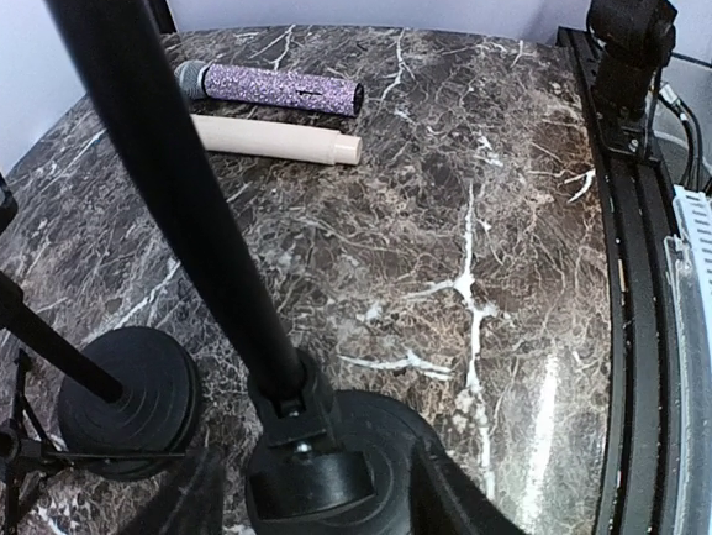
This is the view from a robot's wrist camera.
(1) Switching sharp focus from the base disc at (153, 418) to the purple glitter microphone, should the focus distance move farther or nearer?
Solution: Farther
(2) Hand placement for shoving the base disc away from the gripper: right or left side of it, from the camera's view?
Solution: Right
(3) From the wrist camera's view, on which side of the gripper, right or left, could another object sit while sharing the purple glitter microphone's side?
Solution: Left
(4) Scanning upward from the bottom edge of the image, which of the base disc or the purple glitter microphone do you hit first?
Solution: The base disc
